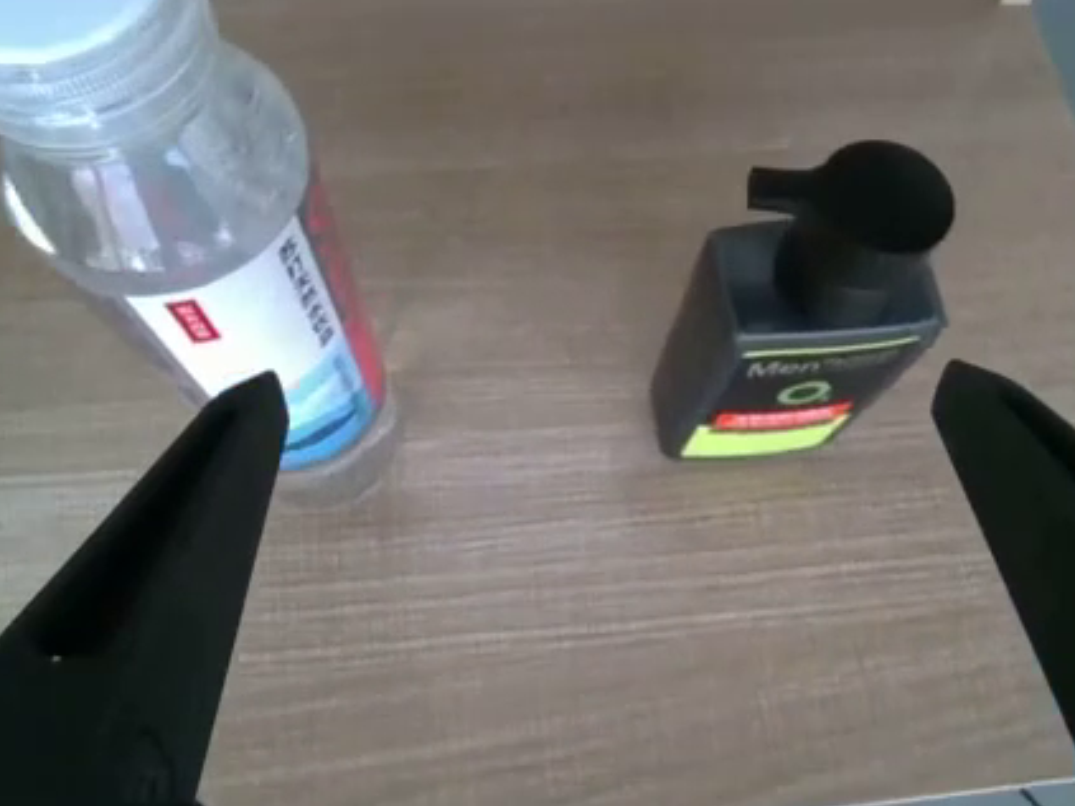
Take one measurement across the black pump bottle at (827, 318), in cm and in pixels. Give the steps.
Actual size ≈ 7.2 cm
Opposite edges: (698, 266), (919, 355)
Apparent size = √((919 - 698)² + (355 - 266)²) = 238 px
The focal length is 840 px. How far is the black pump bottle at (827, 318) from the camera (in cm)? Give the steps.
Distance from the camera = focal length × actual size / apparent size = 840 × 7.2 / 238 = 25.4 cm
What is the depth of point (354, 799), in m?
0.277
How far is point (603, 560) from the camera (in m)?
0.312
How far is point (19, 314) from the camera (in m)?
0.330
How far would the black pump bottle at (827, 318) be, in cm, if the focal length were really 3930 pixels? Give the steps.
Distance from the camera = focal length × actual size / apparent size = 3930 × 7.2 / 238 = 118.9 cm
